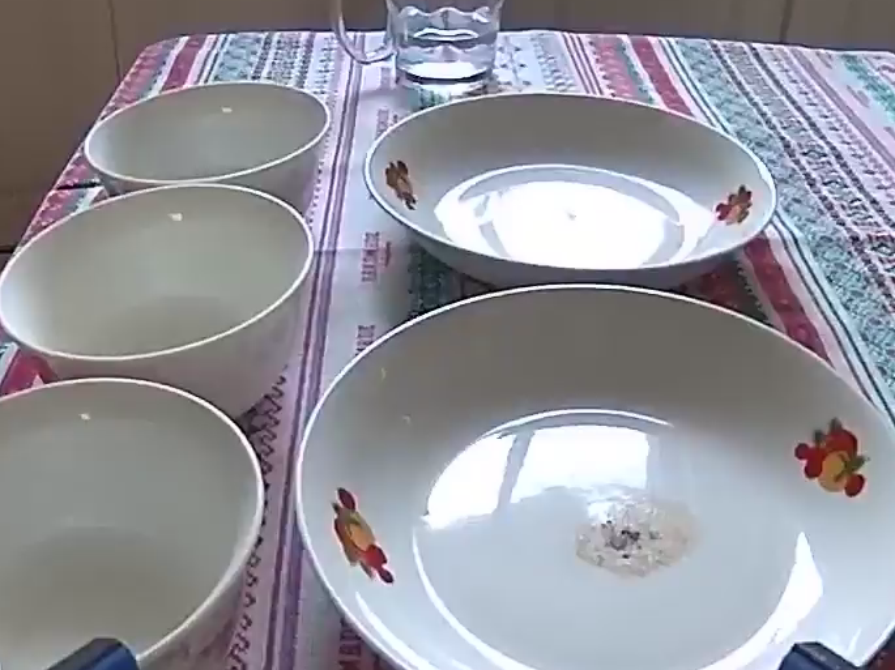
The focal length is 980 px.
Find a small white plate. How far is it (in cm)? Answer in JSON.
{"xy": [510, 187], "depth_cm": 46.2}
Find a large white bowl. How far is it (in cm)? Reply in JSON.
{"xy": [575, 506], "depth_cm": 30.0}
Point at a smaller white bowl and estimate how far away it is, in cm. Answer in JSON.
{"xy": [177, 287], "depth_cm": 35.8}
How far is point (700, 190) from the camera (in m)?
0.444
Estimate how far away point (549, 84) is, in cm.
57.4
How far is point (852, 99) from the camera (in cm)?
58.7
